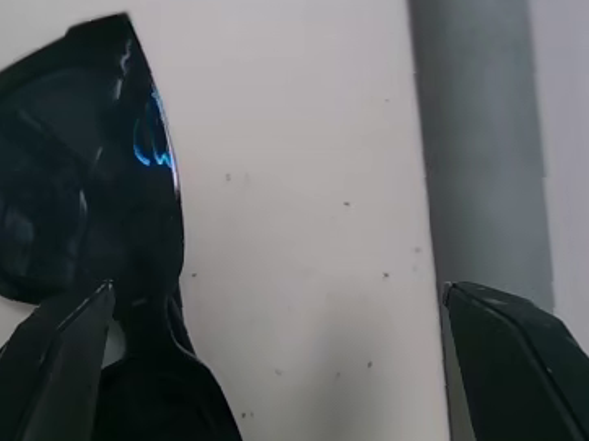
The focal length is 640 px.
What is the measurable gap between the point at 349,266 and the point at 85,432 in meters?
0.11

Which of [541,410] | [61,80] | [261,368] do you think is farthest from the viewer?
[261,368]

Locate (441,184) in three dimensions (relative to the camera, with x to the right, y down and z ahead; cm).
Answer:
(4.2, -1.0, 19.4)

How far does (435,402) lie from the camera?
210 millimetres

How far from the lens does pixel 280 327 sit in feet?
0.61

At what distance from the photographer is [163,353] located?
0.16 meters

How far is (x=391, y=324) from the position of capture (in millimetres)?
204

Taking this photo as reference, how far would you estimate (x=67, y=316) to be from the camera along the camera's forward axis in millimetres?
99

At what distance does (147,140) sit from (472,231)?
0.10m

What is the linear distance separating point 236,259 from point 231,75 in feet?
0.17

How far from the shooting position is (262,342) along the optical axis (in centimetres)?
18.5

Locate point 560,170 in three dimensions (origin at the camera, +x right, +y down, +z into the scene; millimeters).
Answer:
(89, -17, 231)

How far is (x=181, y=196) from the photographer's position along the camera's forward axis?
6.88 inches

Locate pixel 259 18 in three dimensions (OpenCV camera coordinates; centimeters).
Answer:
(-1.0, -5.7, 18.6)

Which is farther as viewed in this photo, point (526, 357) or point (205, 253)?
point (205, 253)

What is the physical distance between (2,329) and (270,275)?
75 millimetres

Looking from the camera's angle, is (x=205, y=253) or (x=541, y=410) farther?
(x=205, y=253)

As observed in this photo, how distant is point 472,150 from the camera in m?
0.19

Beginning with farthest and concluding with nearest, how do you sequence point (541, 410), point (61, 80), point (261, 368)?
1. point (261, 368)
2. point (61, 80)
3. point (541, 410)

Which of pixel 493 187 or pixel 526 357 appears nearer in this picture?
pixel 526 357

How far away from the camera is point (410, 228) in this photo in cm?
20.7

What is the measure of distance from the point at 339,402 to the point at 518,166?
0.284 ft

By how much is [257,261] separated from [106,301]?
7.2 centimetres
